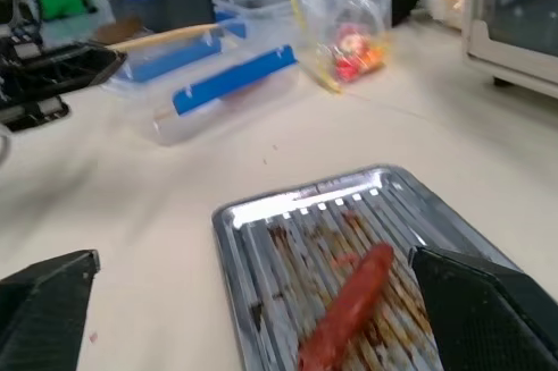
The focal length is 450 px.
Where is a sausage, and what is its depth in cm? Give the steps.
Location: (346, 313)
Opposite edges: (328, 307), (362, 329)
Apparent span = √((362 − 328)² + (329 − 307)²) = 40 px
Actual span ≈ 1.9 cm
Distance from the camera = focal length × actual span / apparent span = 450 × 1.9 / 40 = 21.4 cm
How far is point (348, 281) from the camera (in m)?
0.24
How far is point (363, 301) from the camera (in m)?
0.22
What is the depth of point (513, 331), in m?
0.07
